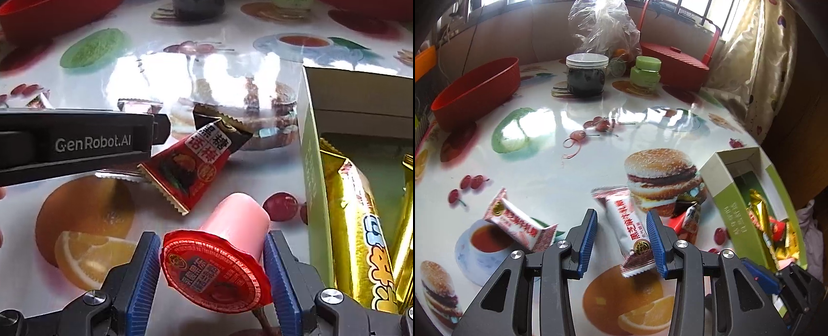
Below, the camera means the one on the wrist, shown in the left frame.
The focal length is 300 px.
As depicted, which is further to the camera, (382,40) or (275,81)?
(382,40)

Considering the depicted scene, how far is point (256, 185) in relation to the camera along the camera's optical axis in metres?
0.168

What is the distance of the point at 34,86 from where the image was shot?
0.267m

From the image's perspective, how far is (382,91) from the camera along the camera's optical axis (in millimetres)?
178

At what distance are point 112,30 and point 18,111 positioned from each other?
0.315 metres

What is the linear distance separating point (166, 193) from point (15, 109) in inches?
4.04

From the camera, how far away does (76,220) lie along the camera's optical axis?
16.3cm

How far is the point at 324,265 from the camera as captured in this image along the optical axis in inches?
4.11

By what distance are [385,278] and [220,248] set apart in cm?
6.6

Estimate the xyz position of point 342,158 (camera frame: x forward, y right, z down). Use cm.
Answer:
(14.1, 6.8, -0.4)

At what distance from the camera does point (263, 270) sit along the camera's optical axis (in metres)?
0.099

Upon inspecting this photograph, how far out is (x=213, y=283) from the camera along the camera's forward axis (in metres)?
0.106

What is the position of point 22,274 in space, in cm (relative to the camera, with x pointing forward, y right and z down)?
(14.1, -10.5, 6.1)

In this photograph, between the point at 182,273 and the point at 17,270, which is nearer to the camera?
the point at 182,273

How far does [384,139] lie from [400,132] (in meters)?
0.019

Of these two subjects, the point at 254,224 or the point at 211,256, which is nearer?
the point at 211,256

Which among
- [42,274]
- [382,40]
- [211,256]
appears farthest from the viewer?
[382,40]

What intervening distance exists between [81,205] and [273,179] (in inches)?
4.49

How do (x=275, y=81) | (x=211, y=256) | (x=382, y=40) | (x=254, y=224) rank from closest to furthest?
(x=211, y=256) < (x=254, y=224) < (x=275, y=81) < (x=382, y=40)

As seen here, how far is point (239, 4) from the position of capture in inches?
13.99

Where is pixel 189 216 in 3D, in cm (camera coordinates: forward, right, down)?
(16.0, -0.9, 2.6)

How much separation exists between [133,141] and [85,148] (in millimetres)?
21

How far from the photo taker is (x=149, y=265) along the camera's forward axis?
9.9 cm
